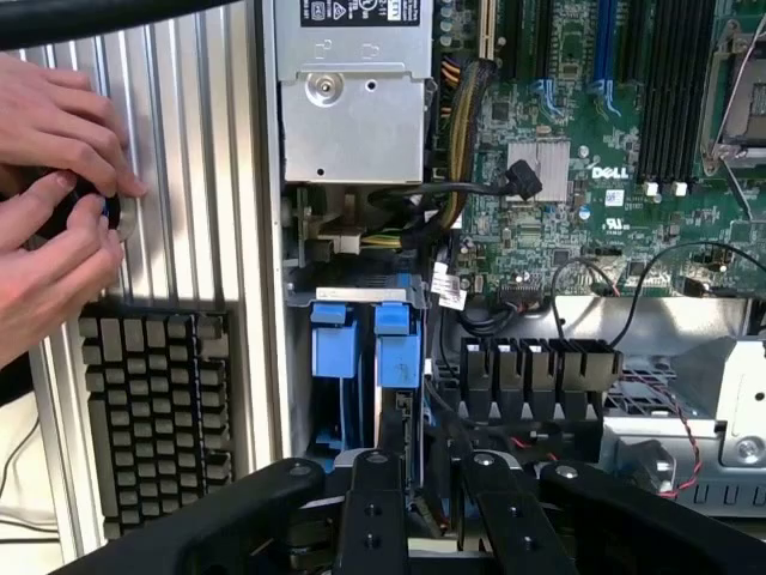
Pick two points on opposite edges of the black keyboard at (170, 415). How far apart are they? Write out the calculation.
Physical span ≈ 12.1 cm
Edges: (91, 423), (228, 410)
Span in pixels = √((228 - 91)² + (423 - 410)²) = 138 px
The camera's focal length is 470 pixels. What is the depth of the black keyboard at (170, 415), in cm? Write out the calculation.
Depth = focal length × physical span / span in pixels = 470 × 12.1 / 138 = 41.2 cm
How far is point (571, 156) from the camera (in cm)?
34.6
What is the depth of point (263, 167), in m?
0.38
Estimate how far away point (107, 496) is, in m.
0.41
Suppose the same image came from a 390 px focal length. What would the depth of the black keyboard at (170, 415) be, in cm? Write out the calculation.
Depth = focal length × physical span / span in pixels = 390 × 12.1 / 138 = 34.2 cm
